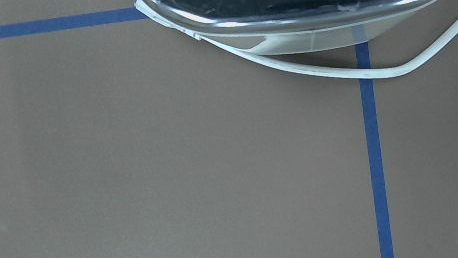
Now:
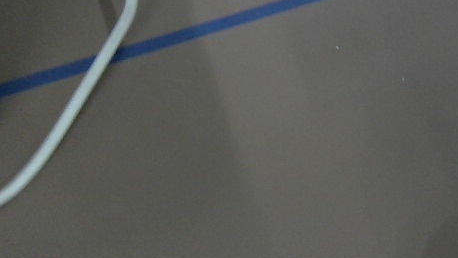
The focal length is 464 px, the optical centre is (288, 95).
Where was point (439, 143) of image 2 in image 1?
out of view
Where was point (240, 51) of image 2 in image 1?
out of view
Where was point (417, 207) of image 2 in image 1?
out of view
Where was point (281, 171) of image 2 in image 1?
out of view
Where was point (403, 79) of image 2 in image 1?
out of view
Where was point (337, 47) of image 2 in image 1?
out of view
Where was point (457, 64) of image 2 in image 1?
out of view
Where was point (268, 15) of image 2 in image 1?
out of view
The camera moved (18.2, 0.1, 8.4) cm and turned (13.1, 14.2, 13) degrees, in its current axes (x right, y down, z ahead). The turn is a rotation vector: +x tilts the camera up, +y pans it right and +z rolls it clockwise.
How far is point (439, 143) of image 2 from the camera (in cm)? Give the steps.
In image 1: out of view, so can't triangulate
Depth: about 34.0 cm
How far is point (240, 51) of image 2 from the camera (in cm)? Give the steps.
In image 1: out of view, so can't triangulate
Depth: about 32.7 cm
